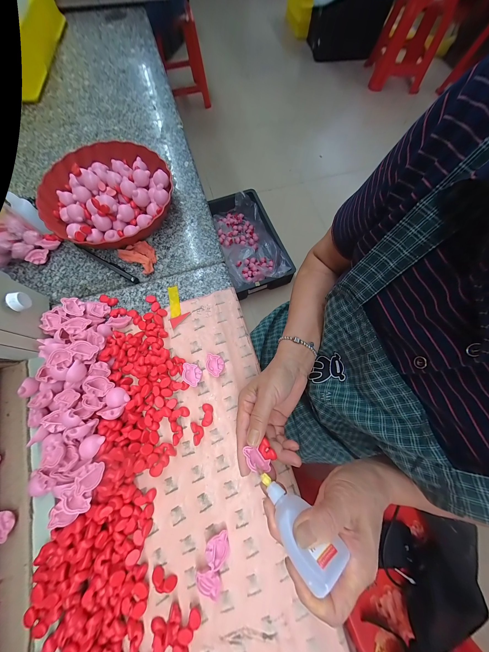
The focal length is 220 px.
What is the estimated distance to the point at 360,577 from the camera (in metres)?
0.18

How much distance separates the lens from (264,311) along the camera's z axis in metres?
1.20

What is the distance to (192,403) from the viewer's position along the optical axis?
33.2cm

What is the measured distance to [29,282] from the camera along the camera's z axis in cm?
41.1

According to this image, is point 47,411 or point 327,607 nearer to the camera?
point 327,607

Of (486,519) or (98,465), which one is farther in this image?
(98,465)

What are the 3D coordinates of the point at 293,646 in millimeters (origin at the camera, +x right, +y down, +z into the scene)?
(58, 377, 254)

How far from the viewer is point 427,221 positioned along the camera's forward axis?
0.17 metres

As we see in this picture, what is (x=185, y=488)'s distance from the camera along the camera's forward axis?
298 millimetres

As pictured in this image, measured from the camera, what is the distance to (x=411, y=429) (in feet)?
0.70

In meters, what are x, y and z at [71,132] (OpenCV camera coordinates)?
(-0.436, -0.488, 0.545)

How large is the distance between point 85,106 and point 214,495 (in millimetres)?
951

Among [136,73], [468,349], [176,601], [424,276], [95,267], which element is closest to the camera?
[468,349]

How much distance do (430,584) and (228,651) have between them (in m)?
0.47

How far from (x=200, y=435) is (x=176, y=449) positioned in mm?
41

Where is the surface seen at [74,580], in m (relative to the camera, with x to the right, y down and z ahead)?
(-0.194, 0.289, 0.245)

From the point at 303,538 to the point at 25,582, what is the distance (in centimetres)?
34.7

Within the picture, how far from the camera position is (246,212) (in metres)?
1.33

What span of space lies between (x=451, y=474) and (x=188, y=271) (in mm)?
433

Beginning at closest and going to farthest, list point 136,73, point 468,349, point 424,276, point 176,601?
point 468,349, point 424,276, point 176,601, point 136,73

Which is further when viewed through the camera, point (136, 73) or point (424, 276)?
point (136, 73)

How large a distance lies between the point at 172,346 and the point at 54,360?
0.536 ft

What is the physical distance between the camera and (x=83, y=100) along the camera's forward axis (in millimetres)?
587
